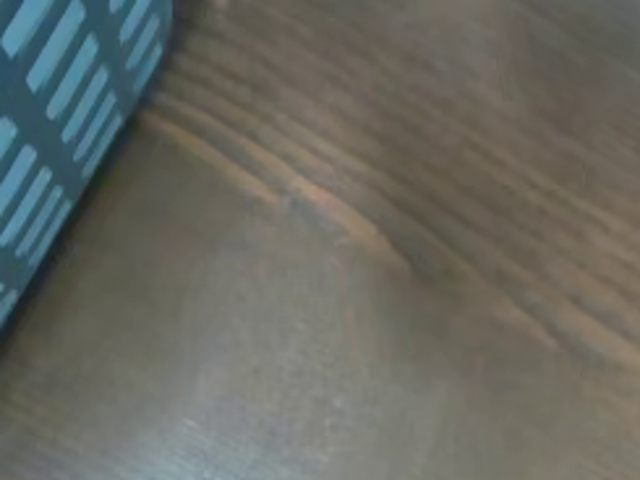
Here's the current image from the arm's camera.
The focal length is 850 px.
I'd like the distance from the camera to point column 466, row 50. -> approximately 40.2 cm
Estimate depth: point column 320, row 421. -> approximately 36.2 cm
Checking: how far is point column 495, row 105 from my camera right now? -> approximately 39.6 cm
From the camera, how far is point column 468, row 301? -> approximately 37.4 cm
Depth to point column 194, row 103, please. -> approximately 39.4 cm
What distance is point column 314, row 390 from the camera at? -> approximately 36.5 cm
